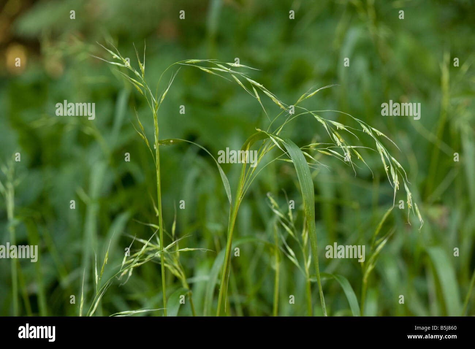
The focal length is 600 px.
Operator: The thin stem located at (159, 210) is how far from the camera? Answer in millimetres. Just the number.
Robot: 468
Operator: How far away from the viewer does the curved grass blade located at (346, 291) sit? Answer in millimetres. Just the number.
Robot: 538
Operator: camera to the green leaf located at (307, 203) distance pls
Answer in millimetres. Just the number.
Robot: 438
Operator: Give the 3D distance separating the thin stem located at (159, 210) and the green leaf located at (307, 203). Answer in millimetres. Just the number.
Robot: 116
